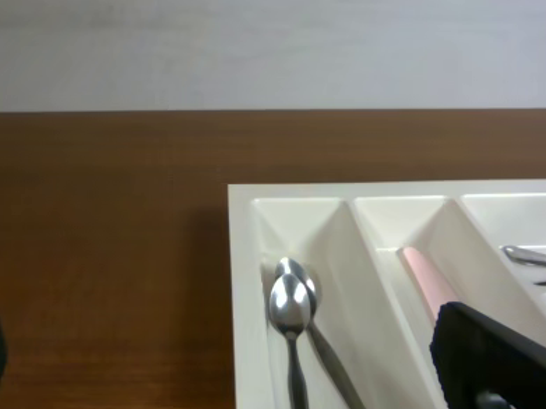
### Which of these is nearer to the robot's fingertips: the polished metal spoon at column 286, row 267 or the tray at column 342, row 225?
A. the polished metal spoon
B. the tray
A

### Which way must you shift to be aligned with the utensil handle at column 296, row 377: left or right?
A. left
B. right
B

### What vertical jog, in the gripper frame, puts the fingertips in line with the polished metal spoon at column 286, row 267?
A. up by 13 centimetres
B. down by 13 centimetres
B

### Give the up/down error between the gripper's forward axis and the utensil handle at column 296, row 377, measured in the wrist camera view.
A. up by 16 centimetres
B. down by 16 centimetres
B

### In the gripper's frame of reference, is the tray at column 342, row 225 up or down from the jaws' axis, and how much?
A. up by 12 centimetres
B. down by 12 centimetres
B

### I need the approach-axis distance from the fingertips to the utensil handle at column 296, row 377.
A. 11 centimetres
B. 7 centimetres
A

